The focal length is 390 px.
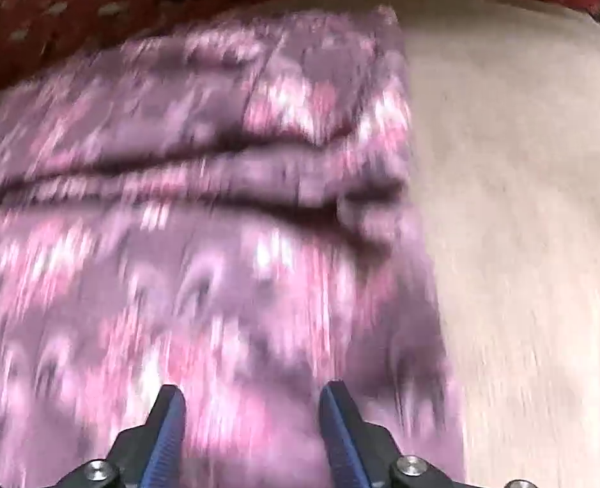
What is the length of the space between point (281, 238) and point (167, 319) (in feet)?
0.173

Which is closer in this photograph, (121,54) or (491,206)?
(491,206)

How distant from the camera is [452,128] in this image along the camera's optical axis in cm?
17.3

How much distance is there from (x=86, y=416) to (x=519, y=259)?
16.6 cm

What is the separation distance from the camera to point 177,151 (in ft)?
0.571

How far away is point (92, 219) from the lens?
167 millimetres

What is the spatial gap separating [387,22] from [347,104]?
102 millimetres

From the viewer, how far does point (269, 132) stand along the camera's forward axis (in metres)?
0.170

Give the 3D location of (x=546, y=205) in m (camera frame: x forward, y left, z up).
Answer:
(0.139, -0.102, 0.018)

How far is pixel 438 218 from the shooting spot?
0.478 ft

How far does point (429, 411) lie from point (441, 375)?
1.2 centimetres

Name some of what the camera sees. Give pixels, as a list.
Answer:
- beige blanket (593,238)

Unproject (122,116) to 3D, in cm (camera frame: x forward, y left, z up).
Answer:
(19.7, 9.6, 7.4)

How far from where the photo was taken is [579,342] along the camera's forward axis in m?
0.107

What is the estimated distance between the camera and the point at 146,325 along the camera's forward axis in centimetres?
13.3

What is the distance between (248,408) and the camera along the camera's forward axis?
0.115 metres

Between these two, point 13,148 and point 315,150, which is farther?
point 13,148

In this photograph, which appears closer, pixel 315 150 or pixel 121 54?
pixel 315 150
